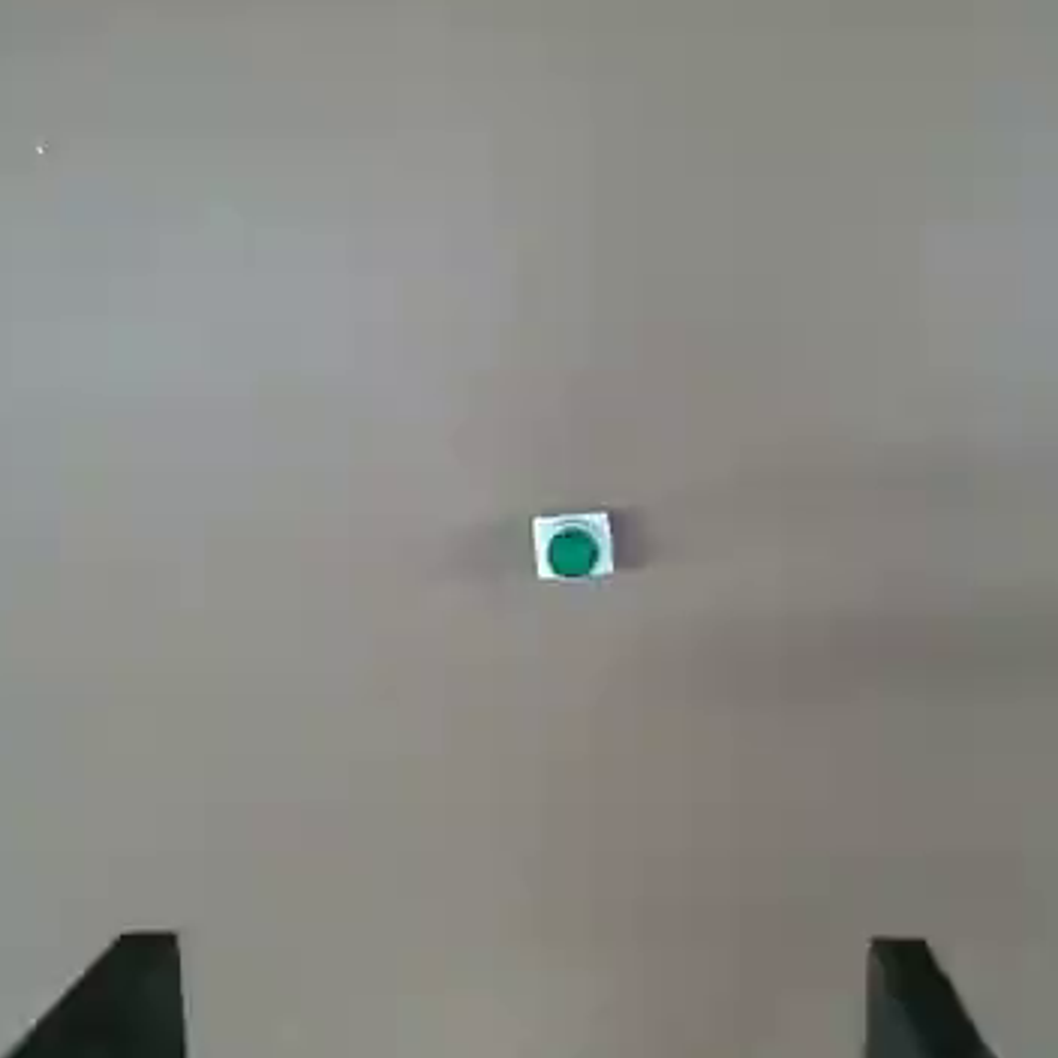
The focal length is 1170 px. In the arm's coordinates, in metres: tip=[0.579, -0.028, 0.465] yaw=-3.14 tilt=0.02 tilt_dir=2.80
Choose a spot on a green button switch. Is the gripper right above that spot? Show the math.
Green button switch: pixel (569, 545)
Where the gripper would land: (572, 572)
Offset right in the image ≈ -0.002 m
Offset up in the image ≈ 0.012 m
Image right, in the arm's axes = (cos(yaw), sin(yaw)) = (cos(-3.14), sin(-3.14)) = (-1.000, -0.002)
Image up, in the arm's axes = (-sin(yaw), cos(yaw)) = (0.002, -1.000)
Move = offset right × image right + offset up × image up = -0.002 × (-1.000, -0.002) + 0.012 × (0.002, -1.000) = (0.002, -0.012) m
Target = tip + move = (0.579, -0.028) + (0.002, -0.012) = (0.581, -0.040) m
Length of the move = √(0.002² + (-0.012)²) = 0.012 m
Lined up (within 0.02 m)? 0.012 < 0.02, so yes
